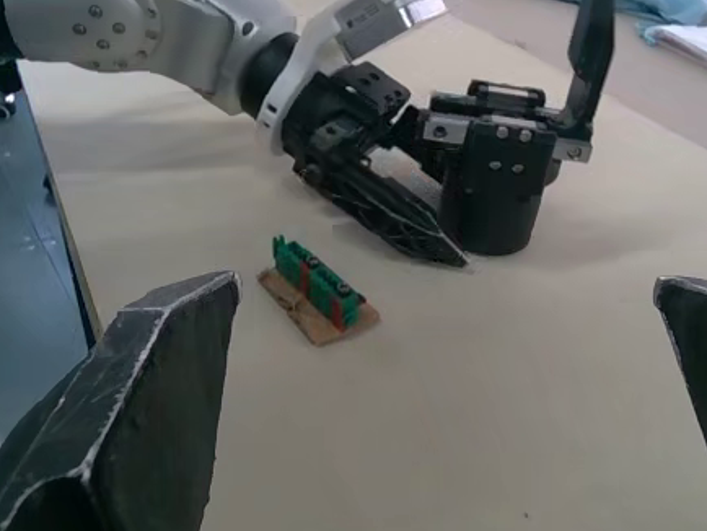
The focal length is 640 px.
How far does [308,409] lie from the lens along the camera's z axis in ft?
0.719

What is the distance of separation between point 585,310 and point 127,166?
239mm

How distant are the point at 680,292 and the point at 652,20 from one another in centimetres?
69.6

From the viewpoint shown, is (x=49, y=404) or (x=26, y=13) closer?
(x=49, y=404)

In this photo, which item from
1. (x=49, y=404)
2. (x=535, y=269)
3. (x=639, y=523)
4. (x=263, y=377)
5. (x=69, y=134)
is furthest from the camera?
(x=69, y=134)

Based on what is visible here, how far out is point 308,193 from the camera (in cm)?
33.3

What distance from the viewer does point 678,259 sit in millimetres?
298

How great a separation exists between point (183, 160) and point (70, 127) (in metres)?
0.074

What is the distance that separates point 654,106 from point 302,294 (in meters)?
0.342

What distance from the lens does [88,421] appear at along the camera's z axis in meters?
0.064

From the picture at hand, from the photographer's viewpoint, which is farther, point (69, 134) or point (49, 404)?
point (69, 134)

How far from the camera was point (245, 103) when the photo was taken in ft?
1.054

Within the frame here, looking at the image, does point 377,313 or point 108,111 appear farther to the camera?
point 108,111

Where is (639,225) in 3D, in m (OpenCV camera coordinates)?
(0.149, -0.020, 0.321)

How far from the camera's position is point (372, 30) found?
0.905ft

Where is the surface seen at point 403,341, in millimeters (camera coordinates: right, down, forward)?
(20, 29, 248)

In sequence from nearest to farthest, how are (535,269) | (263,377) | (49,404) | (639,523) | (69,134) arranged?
(49,404)
(639,523)
(263,377)
(535,269)
(69,134)

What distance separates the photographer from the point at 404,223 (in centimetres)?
29.0

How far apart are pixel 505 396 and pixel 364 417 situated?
51mm

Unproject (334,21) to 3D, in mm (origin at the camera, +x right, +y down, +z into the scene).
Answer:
(-8, -107, 279)

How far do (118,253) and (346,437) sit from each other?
0.137m

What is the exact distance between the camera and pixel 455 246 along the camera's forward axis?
28.9 centimetres

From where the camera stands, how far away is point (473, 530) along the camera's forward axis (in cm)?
18.4
